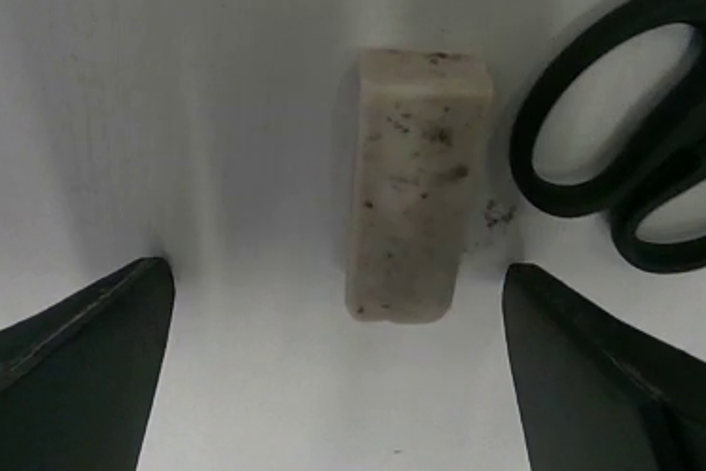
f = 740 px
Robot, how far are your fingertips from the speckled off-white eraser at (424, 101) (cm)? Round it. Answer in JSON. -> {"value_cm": 5}
